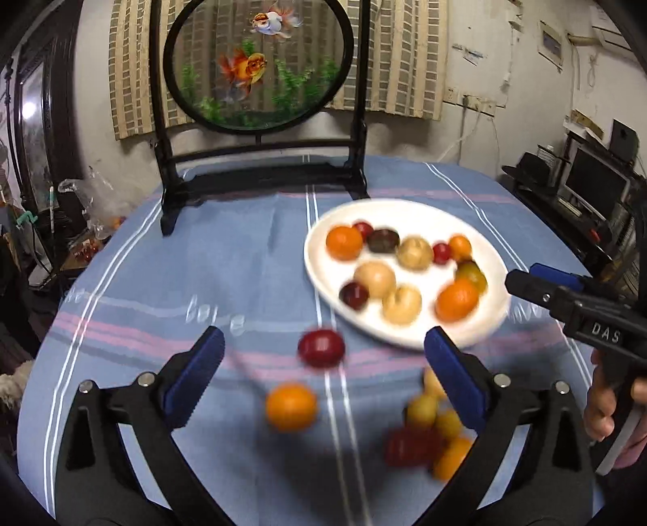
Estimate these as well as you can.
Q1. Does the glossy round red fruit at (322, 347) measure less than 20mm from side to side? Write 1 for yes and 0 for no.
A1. 0

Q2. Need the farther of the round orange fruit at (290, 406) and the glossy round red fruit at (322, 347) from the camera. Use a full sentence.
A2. Comparing the round orange fruit at (290, 406) with the glossy round red fruit at (322, 347), the object at greater depth is the glossy round red fruit.

